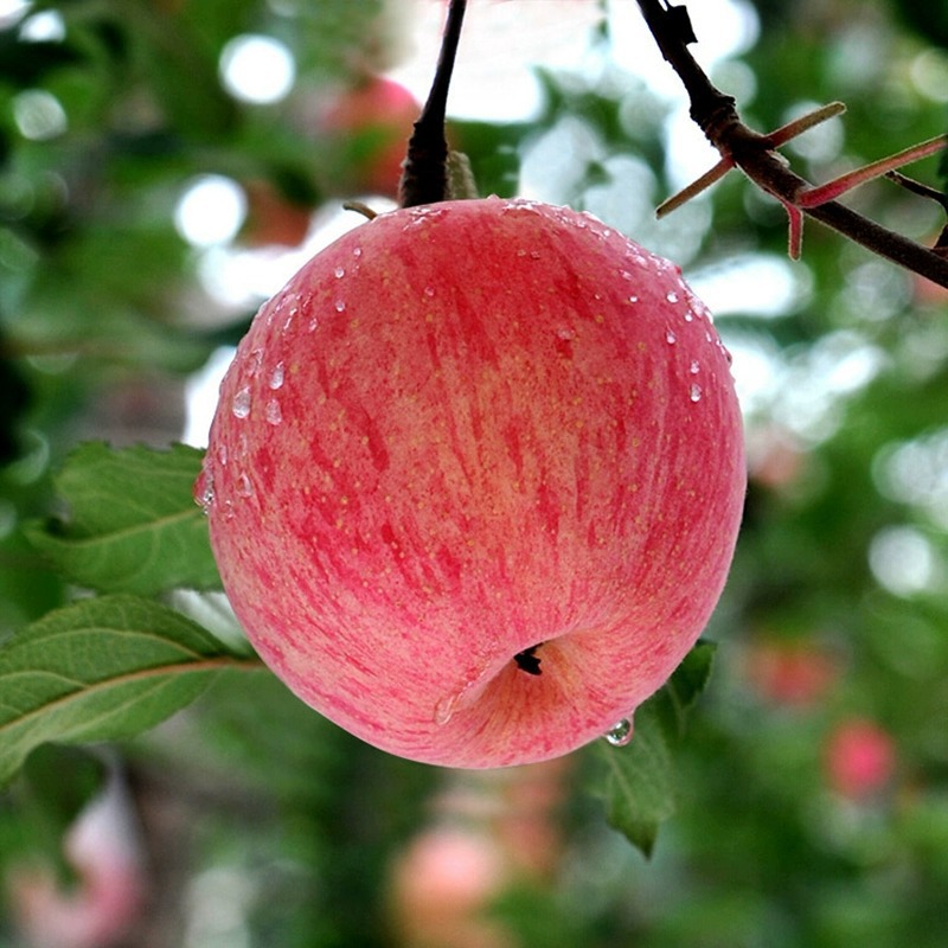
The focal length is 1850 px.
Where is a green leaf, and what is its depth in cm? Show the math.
Location: (652, 754)
Edges: (621, 832), (702, 640)
Size in pixels = sqrt((702 - 621)**2 + (832 - 640)**2) = 208 px
True size ~ 3.4 cm
Distance from the camera = focal length * true size / size in pixels = 1850 * 3.4 / 208 = 30.2 cm
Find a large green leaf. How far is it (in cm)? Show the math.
Location: (130, 520)
Edges: (62, 497), (209, 544)
Size in pixels = sqrt((209 - 62)**2 + (544 - 497)**2) = 154 px
True size ~ 2.7 cm
Distance from the camera = focal length * true size / size in pixels = 1850 * 2.7 / 154 = 32.4 cm
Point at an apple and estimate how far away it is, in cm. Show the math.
Location: (475, 478)
Edges: (414, 757), (537, 203)
Size in pixels = sqrt((537 - 414)**2 + (757 - 203)**2) = 567 px
True size ~ 7.6 cm
Distance from the camera = focal length * true size / size in pixels = 1850 * 7.6 / 567 = 24.8 cm
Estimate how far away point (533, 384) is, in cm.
24.2
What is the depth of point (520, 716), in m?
0.263
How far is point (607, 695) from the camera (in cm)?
26.0
